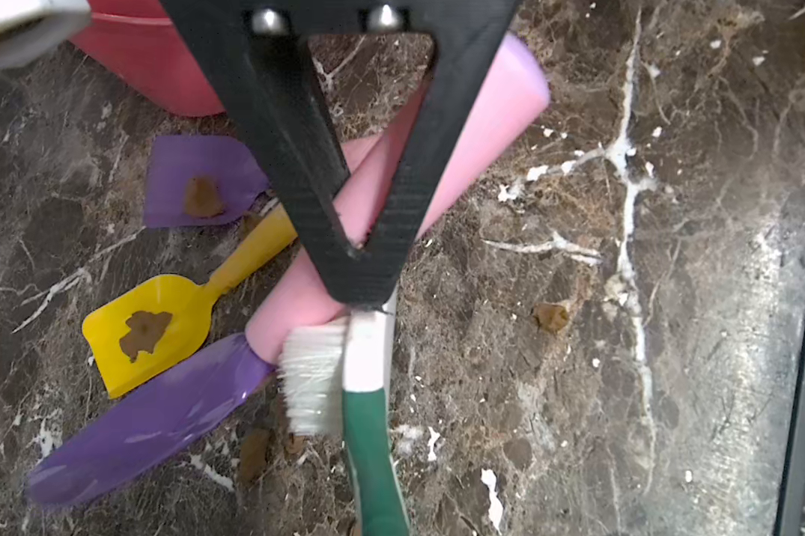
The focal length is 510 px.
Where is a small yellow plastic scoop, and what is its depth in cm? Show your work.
Location: (144, 330)
Edges: (95, 360), (271, 258)
Size in the image = √((271 − 95)² + (360 − 258)²) = 203 px
Real size ≈ 14.5 cm
Depth = focal length × real size / size in the image = 510 × 14.5 / 203 = 36.4 cm
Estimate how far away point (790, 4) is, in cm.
31.7
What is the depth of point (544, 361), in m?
0.304
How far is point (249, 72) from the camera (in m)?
0.095
